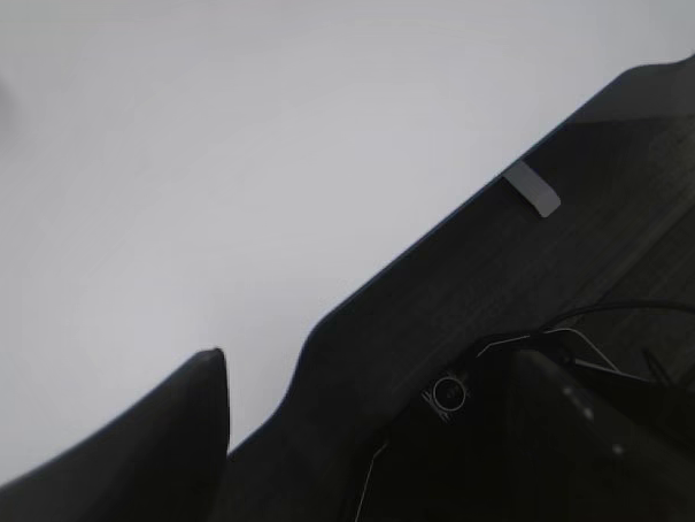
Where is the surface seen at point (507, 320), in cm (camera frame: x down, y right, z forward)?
(10.6, 28.8, 102.0)

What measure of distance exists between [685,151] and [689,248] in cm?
22.1

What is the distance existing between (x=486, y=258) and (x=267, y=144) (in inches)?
30.08

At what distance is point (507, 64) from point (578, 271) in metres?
0.746

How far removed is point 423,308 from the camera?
1019 millimetres

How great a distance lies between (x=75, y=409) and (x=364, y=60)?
0.282 meters

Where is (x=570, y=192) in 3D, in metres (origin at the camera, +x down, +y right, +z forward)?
(-0.135, 0.440, 1.112)

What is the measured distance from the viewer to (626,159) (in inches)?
45.09

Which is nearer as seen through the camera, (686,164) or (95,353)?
(95,353)

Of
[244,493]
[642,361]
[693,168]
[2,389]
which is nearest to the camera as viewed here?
[2,389]

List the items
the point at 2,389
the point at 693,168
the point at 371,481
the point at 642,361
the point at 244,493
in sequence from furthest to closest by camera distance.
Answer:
the point at 693,168
the point at 642,361
the point at 244,493
the point at 371,481
the point at 2,389

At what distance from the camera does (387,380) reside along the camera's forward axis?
3.195 feet

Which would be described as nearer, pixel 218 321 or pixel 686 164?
pixel 218 321

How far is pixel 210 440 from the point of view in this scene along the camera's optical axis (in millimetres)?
109

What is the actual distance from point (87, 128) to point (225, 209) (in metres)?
0.105

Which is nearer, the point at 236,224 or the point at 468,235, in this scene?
the point at 236,224

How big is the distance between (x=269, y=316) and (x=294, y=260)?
0.121 feet

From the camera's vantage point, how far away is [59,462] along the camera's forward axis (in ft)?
0.258

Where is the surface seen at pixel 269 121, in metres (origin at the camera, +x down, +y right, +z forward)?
(-0.092, -0.051, 0.370)

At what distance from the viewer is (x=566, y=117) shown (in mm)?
389

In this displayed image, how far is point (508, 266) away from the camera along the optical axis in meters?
1.055

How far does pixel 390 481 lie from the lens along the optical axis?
32.24 inches

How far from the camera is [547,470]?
10.0 cm
